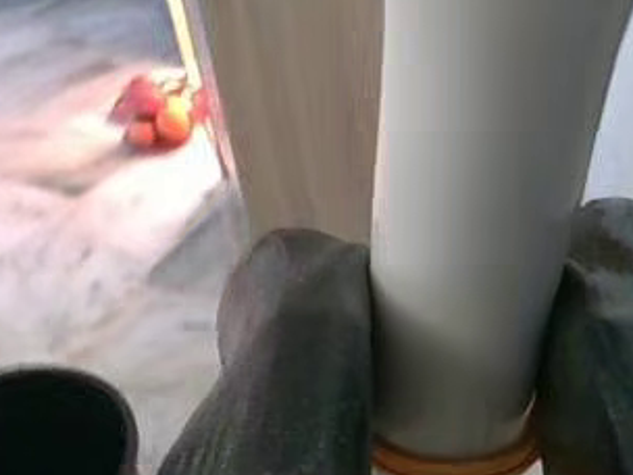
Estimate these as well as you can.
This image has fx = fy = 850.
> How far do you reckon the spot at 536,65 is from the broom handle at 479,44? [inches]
0.2 inches
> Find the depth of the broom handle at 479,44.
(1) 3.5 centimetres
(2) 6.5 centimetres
(2) 6.5 centimetres
